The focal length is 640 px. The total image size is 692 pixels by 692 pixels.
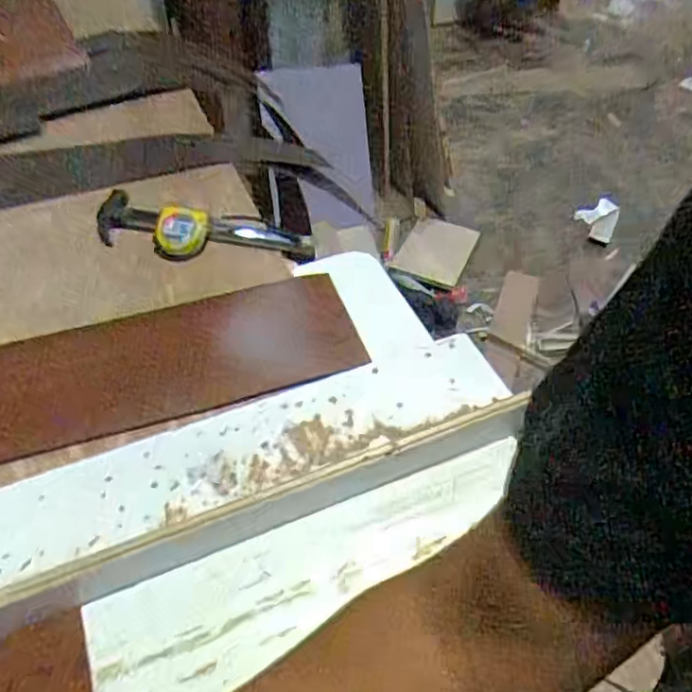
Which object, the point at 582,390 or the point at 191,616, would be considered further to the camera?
the point at 191,616

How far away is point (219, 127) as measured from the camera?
116.1cm

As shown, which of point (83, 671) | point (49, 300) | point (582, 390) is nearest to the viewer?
point (582, 390)

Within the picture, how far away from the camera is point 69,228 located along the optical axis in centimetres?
91.0

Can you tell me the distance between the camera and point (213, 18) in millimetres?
869

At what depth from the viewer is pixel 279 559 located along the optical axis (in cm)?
59.6

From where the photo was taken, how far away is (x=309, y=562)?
596 mm

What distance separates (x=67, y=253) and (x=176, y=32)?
370 mm

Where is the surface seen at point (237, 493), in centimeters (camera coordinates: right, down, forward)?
(-10.7, 14.6, 63.6)

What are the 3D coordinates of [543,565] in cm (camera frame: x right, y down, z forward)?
(10.1, 11.3, 33.2)

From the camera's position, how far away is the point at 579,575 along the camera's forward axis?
1.095 ft

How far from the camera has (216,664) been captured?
0.538 m

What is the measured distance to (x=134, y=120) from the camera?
1.138 metres

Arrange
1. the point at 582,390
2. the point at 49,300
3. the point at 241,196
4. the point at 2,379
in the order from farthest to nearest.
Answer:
1. the point at 241,196
2. the point at 49,300
3. the point at 2,379
4. the point at 582,390

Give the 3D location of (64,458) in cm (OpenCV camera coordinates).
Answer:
(-29.3, 11.8, 67.3)

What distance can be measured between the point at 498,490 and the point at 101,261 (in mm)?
615

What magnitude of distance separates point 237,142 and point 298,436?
703 mm

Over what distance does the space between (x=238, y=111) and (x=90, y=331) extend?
21.86 inches

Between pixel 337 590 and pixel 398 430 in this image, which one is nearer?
pixel 337 590

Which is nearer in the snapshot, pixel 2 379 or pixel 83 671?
pixel 83 671

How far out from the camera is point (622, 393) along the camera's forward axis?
12.49 inches

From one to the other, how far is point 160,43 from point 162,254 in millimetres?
363

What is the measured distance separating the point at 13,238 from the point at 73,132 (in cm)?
35.4
